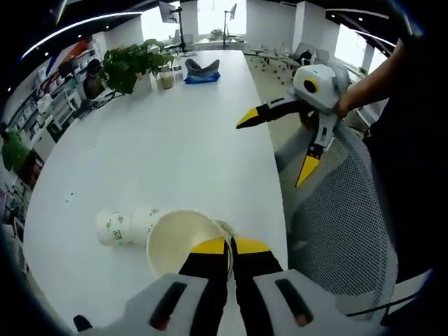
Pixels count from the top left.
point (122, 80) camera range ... 449 millimeters
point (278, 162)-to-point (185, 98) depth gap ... 179 millimeters
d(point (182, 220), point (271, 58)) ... 4035 millimeters
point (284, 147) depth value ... 341 millimeters
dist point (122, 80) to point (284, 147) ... 703 millimeters
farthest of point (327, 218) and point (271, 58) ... Point (271, 58)
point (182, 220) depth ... 108 millimeters
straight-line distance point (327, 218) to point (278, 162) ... 187 millimeters
